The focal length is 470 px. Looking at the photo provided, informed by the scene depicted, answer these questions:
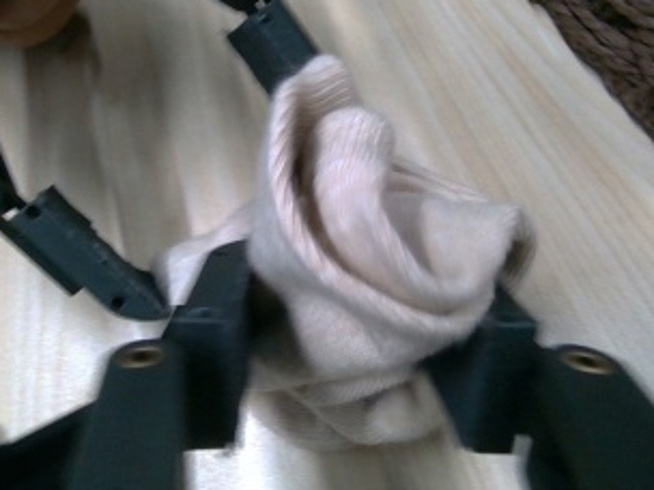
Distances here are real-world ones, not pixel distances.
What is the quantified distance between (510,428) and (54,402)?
0.365ft

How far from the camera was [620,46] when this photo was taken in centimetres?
12.7

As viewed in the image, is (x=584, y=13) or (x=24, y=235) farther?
(x=584, y=13)

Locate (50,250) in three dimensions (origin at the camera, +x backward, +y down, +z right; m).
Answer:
(-0.100, 0.001, -0.062)

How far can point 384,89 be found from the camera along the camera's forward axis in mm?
150

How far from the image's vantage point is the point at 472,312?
0.073m

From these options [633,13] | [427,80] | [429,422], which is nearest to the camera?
[429,422]

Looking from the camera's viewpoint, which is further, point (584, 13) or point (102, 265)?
point (584, 13)

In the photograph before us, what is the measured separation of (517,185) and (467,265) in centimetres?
6.5

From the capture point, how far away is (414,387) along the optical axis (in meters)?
0.089

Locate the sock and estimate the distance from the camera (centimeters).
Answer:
(373, 254), 7.4 centimeters

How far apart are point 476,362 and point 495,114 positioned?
0.306ft

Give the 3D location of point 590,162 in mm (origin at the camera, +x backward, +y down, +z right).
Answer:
(-132, -22, 71)

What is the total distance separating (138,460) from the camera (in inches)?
1.81

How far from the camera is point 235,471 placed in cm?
10.8

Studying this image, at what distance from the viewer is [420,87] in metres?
0.149

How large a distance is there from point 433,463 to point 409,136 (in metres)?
0.089

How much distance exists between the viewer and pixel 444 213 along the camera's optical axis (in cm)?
8.1
